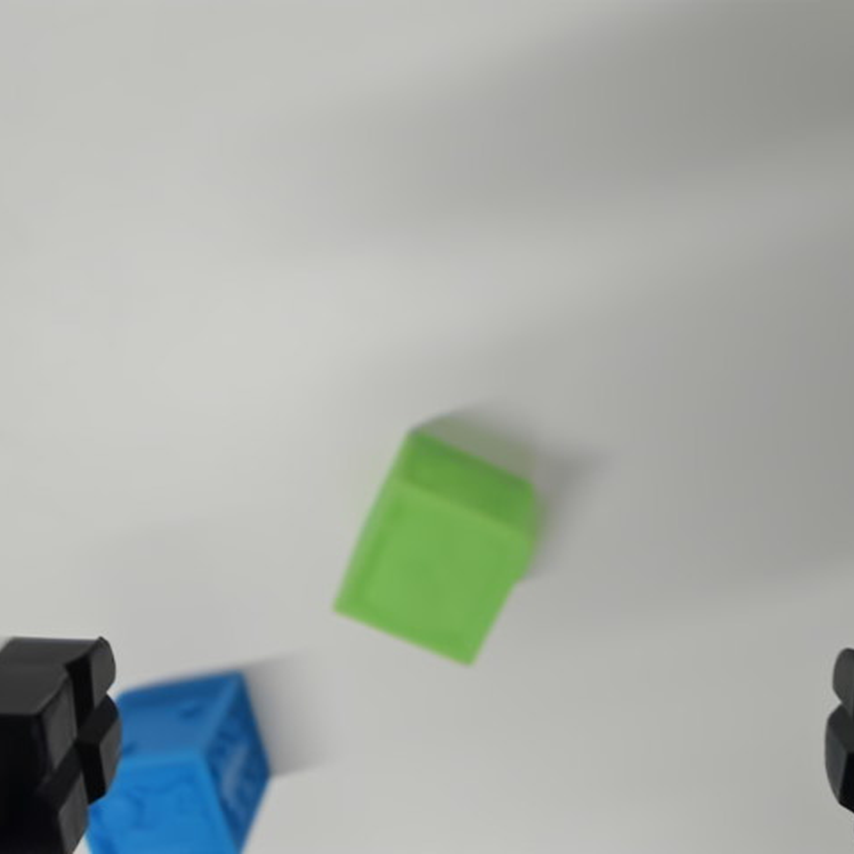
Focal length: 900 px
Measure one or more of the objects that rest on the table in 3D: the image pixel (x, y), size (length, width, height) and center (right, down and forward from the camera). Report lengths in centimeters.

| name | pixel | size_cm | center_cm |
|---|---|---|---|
| green block | [449, 532] | [5.8, 5.4, 5.3] | [0.5, 4.1, 33.3] |

